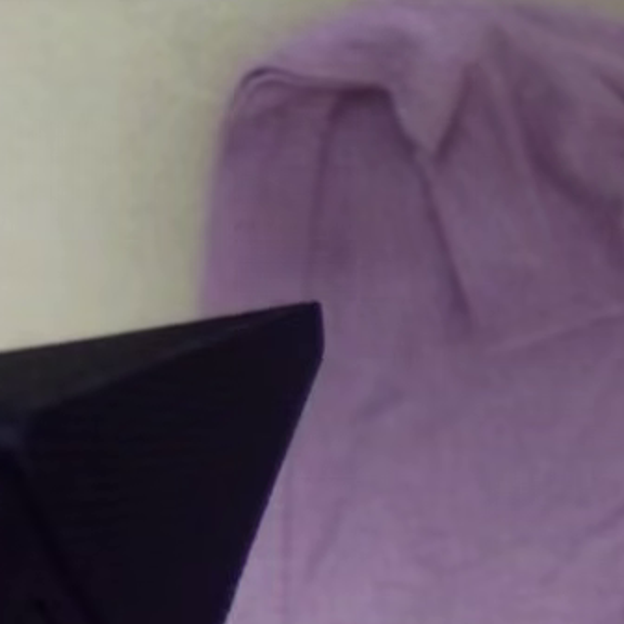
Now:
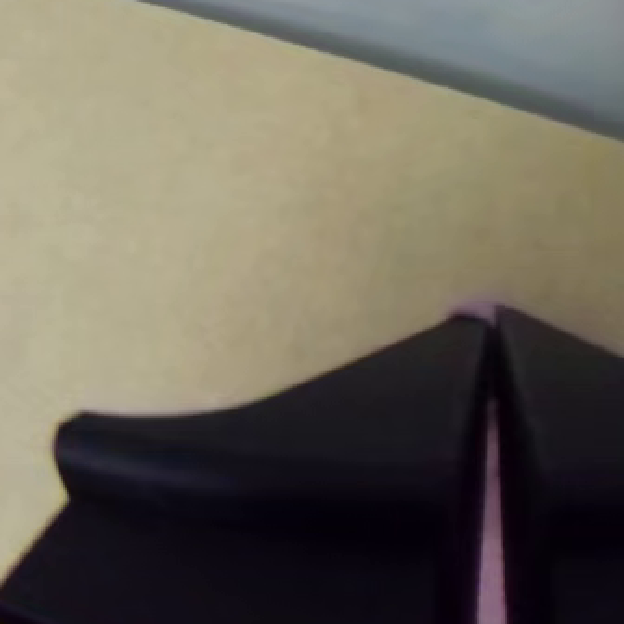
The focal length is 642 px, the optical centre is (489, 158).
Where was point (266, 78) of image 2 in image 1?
out of view
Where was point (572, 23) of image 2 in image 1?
out of view
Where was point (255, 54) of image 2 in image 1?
out of view
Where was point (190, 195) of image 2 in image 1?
out of view
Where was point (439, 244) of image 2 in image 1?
out of view
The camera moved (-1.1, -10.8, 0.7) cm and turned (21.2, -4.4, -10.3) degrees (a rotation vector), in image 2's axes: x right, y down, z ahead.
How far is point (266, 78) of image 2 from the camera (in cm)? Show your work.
Same point in image 1: out of view, so can't triangulate
Depth by eye ≈ 17.9 cm
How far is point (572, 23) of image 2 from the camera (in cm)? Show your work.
Same point in image 1: out of view, so can't triangulate
Depth by eye ≈ 18.2 cm
